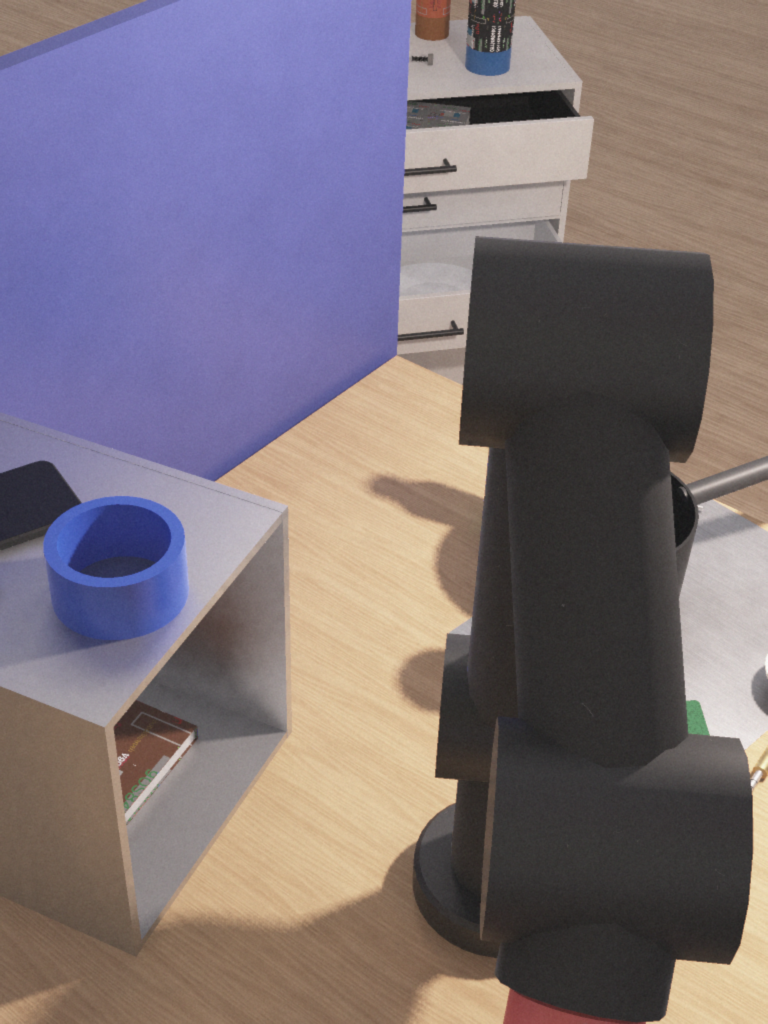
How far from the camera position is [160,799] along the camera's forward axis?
117.9cm

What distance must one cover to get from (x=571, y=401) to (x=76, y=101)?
25.74 inches

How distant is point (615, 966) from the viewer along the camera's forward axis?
61.7 cm

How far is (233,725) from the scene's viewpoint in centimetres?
124.3

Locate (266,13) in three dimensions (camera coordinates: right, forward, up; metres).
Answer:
(-0.103, 1.288, 0.439)

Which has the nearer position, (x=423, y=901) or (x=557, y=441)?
(x=557, y=441)

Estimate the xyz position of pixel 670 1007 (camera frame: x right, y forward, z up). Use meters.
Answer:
(0.207, 1.057, -0.358)

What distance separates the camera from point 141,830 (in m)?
1.16

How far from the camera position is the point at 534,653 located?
652 mm

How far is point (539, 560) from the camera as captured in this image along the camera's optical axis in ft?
2.15

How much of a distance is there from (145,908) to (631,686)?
59.0 centimetres

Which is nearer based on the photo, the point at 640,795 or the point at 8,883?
the point at 640,795

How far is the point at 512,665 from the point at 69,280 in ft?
1.86

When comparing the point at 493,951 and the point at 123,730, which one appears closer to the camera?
the point at 493,951

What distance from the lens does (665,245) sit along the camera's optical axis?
326.8 cm

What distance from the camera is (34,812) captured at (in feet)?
3.34

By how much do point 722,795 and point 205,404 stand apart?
92.7cm
